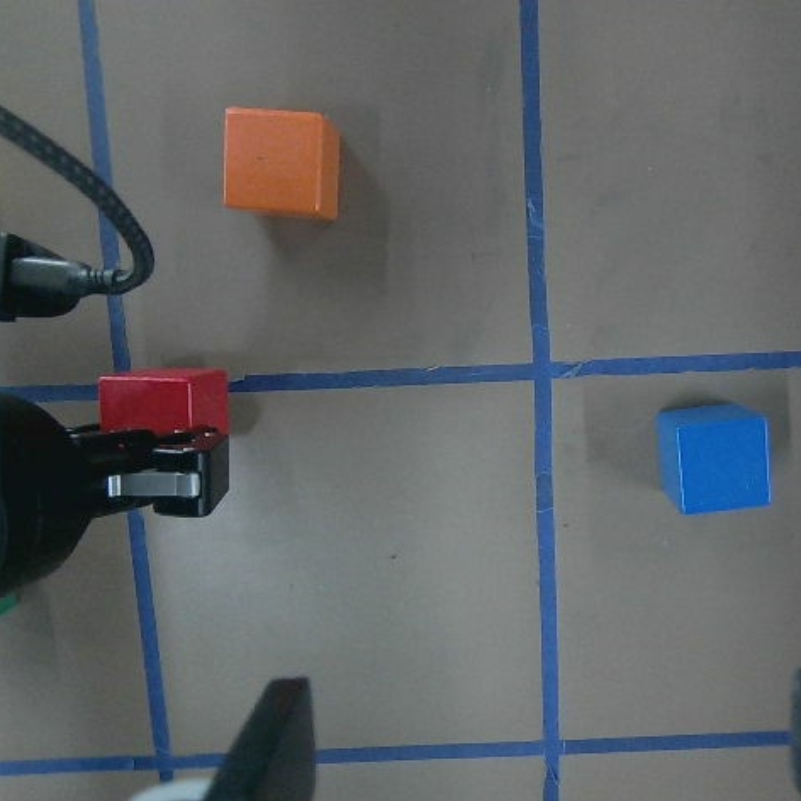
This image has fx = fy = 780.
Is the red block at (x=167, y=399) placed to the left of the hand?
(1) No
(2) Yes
(2)
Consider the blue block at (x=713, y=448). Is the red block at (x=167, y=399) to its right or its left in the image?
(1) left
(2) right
(1)
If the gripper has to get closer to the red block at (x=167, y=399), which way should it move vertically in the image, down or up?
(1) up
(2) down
(1)
